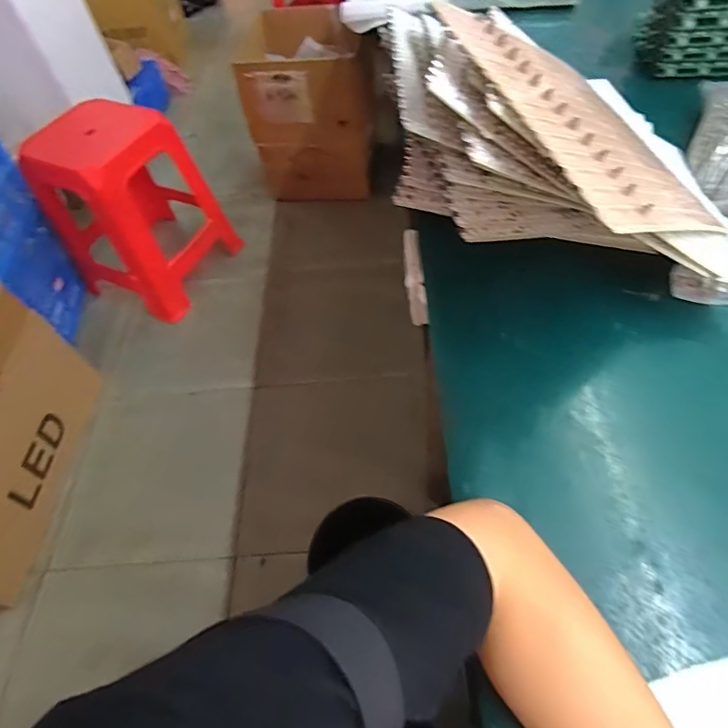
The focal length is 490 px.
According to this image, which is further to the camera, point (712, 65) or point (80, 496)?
point (80, 496)

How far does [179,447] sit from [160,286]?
455 mm

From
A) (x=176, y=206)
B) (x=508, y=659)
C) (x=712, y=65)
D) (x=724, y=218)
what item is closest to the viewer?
(x=508, y=659)

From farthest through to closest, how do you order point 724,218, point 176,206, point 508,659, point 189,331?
point 176,206
point 189,331
point 724,218
point 508,659

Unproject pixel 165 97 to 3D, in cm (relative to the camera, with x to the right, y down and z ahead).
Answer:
(-90.1, -122.2, 216.2)

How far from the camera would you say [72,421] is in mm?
1235

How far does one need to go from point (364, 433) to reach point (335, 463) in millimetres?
105

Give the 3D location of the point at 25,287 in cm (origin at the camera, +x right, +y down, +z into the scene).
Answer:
(-89.9, -21.0, 132.5)

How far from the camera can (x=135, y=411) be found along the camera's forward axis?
54.86 inches

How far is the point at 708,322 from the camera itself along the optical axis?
0.461 m

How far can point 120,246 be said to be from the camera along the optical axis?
51.32 inches

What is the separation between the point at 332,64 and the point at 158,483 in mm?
1239

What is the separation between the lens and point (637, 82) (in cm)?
75.1

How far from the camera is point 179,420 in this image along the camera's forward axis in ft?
4.636

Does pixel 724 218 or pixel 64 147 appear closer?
pixel 724 218

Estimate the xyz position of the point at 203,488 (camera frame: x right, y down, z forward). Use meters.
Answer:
(-0.429, 0.323, 1.376)

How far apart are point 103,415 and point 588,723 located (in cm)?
137.1

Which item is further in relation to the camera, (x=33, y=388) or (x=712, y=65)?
(x=33, y=388)

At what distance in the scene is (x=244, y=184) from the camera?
210.8 centimetres

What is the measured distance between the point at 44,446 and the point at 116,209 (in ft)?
1.880

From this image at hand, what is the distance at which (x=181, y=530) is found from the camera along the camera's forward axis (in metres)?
1.334

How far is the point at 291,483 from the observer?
1.243 meters

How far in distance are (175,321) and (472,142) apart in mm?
1343
